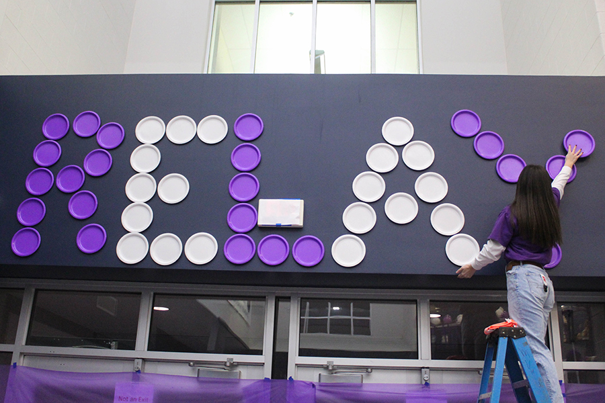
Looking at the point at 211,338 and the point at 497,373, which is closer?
the point at 497,373

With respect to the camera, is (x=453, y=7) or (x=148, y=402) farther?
(x=453, y=7)

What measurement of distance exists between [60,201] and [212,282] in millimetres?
1091

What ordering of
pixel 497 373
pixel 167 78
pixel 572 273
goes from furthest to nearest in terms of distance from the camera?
1. pixel 167 78
2. pixel 572 273
3. pixel 497 373

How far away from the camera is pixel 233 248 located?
3.14 meters

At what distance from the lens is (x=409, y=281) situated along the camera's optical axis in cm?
323

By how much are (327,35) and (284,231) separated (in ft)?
8.32

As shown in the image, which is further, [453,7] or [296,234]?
[453,7]

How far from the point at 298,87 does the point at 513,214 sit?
1554 millimetres

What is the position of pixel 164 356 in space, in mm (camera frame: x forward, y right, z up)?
(3391, -892, -1001)

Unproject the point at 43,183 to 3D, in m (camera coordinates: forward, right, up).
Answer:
(3.38, -1.67, 0.12)

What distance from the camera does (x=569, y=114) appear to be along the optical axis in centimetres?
325

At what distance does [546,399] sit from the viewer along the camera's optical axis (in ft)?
7.86

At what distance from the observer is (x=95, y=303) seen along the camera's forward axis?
362 cm

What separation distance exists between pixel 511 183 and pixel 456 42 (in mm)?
2013

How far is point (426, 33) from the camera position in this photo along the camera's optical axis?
4.75 meters

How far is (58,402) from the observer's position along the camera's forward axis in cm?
302

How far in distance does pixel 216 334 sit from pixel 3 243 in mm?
1443

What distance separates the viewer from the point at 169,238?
3.19 meters

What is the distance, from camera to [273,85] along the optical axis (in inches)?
136

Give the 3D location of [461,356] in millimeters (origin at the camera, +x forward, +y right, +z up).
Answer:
(3297, 999, -973)

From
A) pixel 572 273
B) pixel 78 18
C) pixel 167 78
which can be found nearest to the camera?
pixel 572 273

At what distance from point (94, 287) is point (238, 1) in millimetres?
3137
